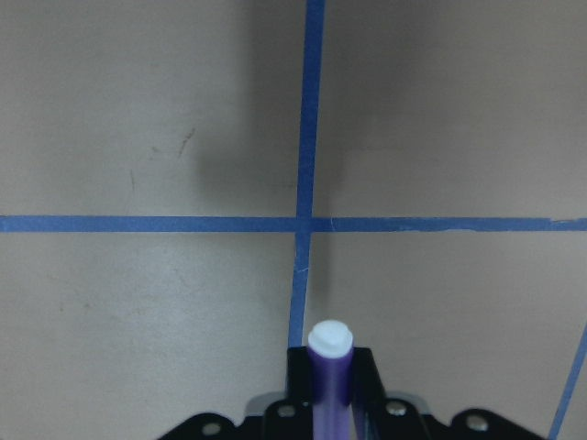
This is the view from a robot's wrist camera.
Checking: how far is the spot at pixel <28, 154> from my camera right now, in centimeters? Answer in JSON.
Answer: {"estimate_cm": 23.1}
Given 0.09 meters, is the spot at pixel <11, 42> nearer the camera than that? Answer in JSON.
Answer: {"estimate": false}
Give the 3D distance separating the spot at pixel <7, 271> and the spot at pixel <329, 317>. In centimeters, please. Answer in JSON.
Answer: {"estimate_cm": 20.3}
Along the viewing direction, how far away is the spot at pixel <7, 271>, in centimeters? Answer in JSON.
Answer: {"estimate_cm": 25.1}
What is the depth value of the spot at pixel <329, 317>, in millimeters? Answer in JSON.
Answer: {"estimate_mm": 298}
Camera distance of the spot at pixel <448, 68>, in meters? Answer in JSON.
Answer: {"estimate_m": 0.252}
